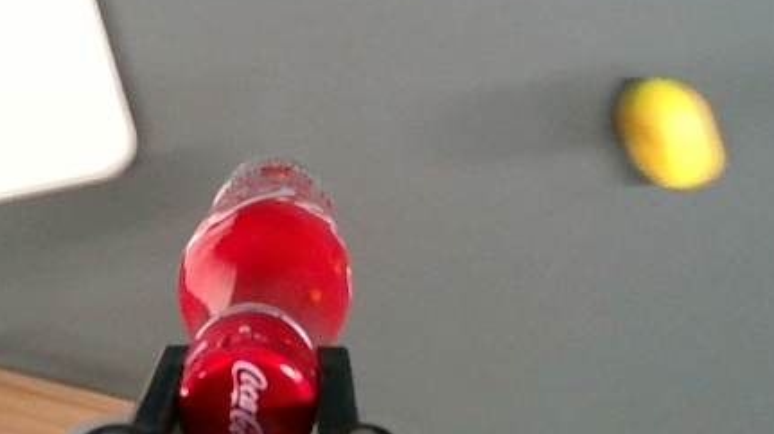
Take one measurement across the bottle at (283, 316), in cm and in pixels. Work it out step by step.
Real span ≈ 4.4 cm
Edge pixels: (182, 316), (345, 316)
Apparent span = 345 − 182 = 163 px
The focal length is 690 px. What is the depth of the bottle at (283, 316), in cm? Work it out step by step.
Distance from the camera = focal length × real span ÷ apparent span = 690 × 4.4 ÷ 163 = 18.6 cm
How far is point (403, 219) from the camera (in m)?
0.537
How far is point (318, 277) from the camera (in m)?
0.182
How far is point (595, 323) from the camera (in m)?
0.577
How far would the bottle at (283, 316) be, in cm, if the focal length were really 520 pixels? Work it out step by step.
Distance from the camera = focal length × real span ÷ apparent span = 520 × 4.4 ÷ 163 = 14.0 cm
